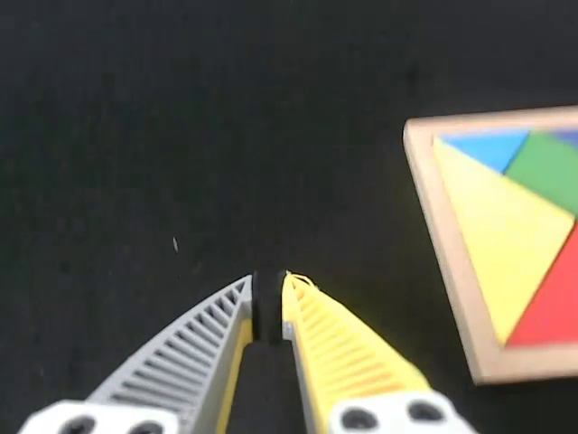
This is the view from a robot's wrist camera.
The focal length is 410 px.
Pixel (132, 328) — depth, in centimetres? That's 16.6 cm.
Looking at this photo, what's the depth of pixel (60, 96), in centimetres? 21.8 cm from the camera.
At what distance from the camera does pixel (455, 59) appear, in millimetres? Somewhere near 218 mm.
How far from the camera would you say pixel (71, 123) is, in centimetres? It's roughly 21.0 cm from the lens.
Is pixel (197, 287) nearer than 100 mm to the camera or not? No.
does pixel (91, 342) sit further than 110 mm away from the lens Yes.
